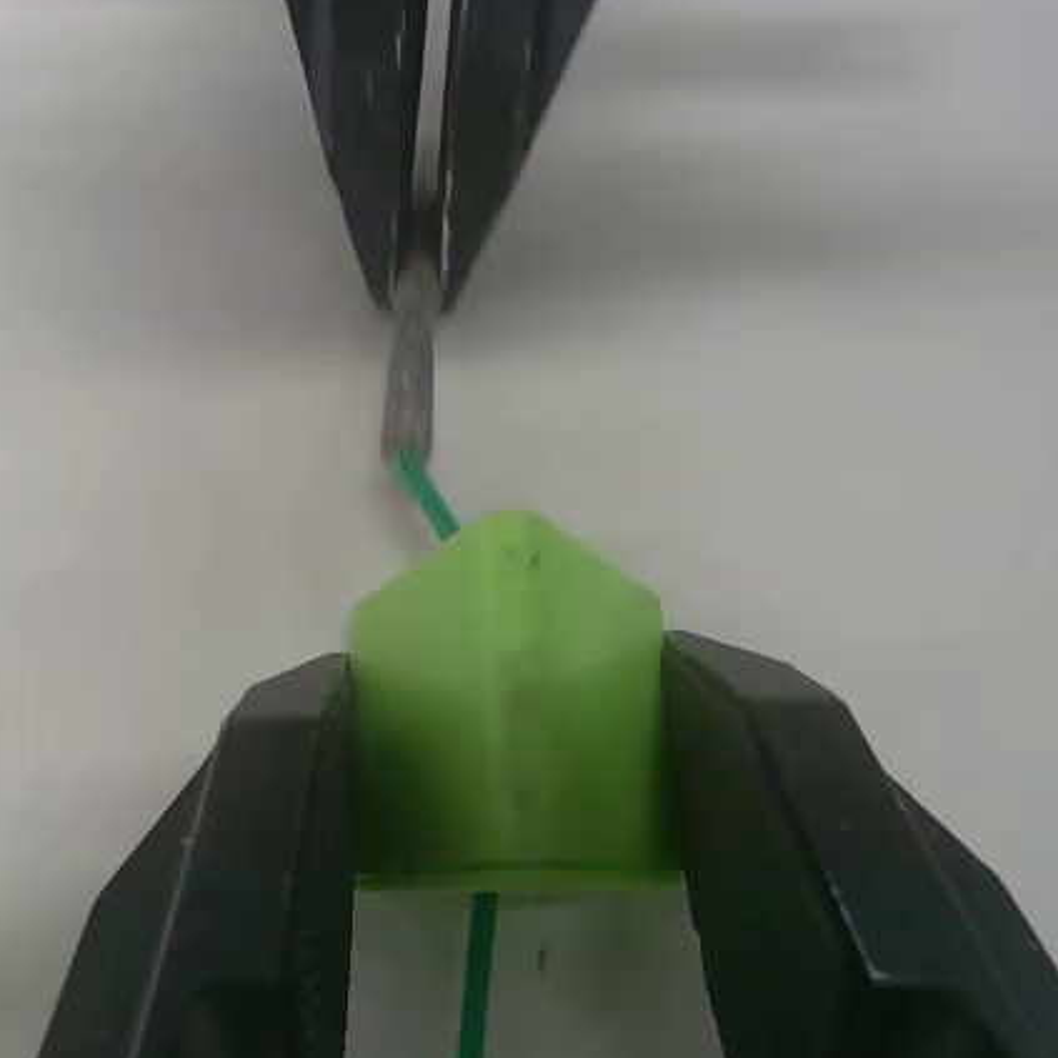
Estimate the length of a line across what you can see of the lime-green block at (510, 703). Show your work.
Physical span ≈ 3.3 cm
Edges: (501, 514), (520, 891)
Span in pixels = √((520 - 501)² + (891 - 514)²) = 377 px
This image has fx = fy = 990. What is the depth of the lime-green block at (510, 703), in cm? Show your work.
Distance from the camera = focal length · physical span / span in pixels = 990 · 3.3 / 377 = 8.7 cm
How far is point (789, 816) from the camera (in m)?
0.065
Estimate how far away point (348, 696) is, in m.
0.088
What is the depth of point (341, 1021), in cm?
7.6
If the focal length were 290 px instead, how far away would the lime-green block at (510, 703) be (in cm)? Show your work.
Distance from the camera = focal length · physical span / span in pixels = 290 · 3.3 / 377 = 2.5 cm
